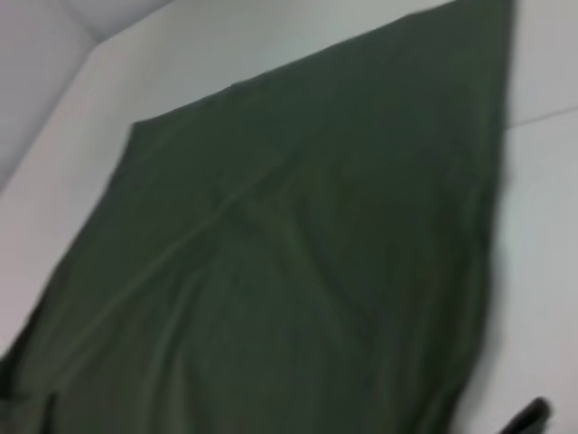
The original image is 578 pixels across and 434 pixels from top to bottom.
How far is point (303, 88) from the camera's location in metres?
0.580

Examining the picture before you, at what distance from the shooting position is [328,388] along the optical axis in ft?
1.094

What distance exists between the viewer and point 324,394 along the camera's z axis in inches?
13.07

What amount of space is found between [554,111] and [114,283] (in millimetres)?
427

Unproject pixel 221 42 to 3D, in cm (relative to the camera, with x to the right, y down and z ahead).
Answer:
(-10.5, -25.8, 80.2)

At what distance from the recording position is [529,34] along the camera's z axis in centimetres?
43.0

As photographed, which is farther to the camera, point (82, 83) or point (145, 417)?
point (82, 83)

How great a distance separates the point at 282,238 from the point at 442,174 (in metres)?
0.138

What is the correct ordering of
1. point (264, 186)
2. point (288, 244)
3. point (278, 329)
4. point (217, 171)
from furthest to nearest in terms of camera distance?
point (217, 171) > point (264, 186) > point (288, 244) > point (278, 329)

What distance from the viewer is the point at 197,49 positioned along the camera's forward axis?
844mm

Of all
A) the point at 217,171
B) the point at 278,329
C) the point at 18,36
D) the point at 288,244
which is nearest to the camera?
the point at 278,329

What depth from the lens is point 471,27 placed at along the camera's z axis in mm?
476

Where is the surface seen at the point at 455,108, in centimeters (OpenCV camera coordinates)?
(12.5, -8.5, 42.4)

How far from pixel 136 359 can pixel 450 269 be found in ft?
0.903

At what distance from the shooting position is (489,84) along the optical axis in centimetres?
42.0

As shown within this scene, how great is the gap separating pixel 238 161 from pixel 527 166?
0.297 m

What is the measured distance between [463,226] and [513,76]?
13.9 centimetres

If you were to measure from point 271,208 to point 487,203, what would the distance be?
19.4 cm

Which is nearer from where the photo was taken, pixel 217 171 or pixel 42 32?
pixel 217 171

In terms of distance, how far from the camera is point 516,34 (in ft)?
1.442

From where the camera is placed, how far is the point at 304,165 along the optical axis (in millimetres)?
493

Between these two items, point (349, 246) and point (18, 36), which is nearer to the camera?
point (349, 246)

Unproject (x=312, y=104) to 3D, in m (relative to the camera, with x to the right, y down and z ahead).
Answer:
(0.019, -0.115, 0.550)
